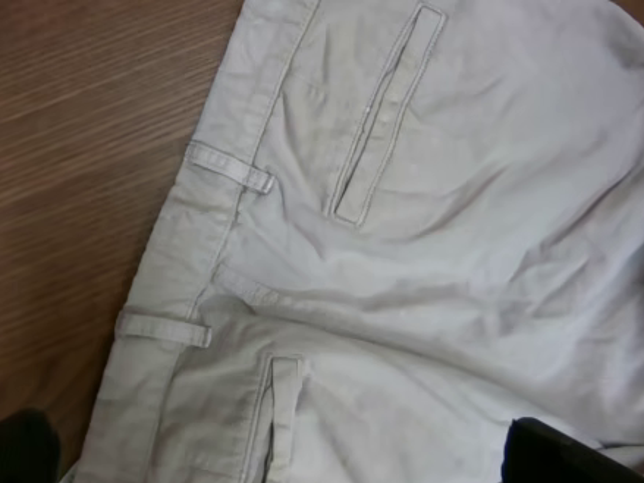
Operator: Working up from the photo's lower edge, would the waistband at (198, 242) be met sooner than the welt pocket at (382, 118)? Return JSON.
Robot: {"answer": "yes"}
Operator: Suppose a grasp at the current spot misses the waistband at (198, 242). Seen from the camera, which side of the waistband at (198, 242) did the empty grasp land on, right or left? Return JSON.
Robot: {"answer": "right"}
Operator: Which direction, right or left as seen by the camera, moves the welt pocket at (382, 118) horizontally farther from the waistband at (198, 242)? Return JSON.
Robot: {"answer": "right"}
